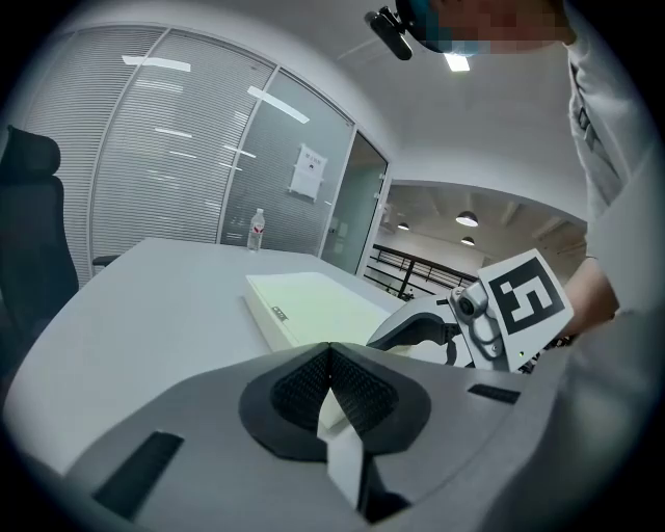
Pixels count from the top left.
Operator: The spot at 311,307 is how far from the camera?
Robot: 27.7 centimeters
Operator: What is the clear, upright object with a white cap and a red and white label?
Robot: It is a plastic bottle.
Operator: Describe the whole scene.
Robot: A gripper's dark jaws point towards a light-coloured table with a flat, pale yellow-green box on it, in what looks like an office. A person on the right is beside another gripper device with a black and white square marker. Glass partitions with blinds stand behind the table, and a railing and ceiling lamps can be seen further back.
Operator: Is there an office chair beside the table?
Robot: Yes, on the left.
